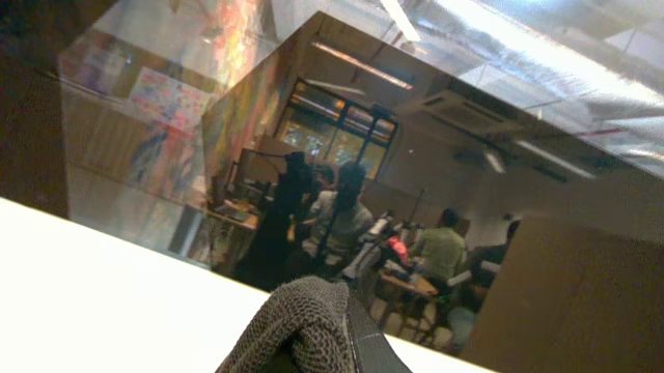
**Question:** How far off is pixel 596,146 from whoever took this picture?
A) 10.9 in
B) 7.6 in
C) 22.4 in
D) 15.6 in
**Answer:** C) 22.4 in

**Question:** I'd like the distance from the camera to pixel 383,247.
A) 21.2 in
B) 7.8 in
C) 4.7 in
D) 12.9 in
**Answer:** A) 21.2 in

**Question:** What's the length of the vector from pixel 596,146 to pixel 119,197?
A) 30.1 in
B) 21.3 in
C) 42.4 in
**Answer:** A) 30.1 in

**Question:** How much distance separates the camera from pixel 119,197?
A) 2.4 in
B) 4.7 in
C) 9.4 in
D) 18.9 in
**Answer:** D) 18.9 in

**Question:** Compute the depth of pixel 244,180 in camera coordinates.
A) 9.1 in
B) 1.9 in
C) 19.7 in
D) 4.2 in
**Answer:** C) 19.7 in

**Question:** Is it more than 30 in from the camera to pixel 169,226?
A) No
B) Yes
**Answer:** A) No

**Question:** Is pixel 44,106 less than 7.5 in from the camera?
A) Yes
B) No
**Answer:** B) No

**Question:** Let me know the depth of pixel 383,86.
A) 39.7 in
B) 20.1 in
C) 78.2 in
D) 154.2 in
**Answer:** B) 20.1 in

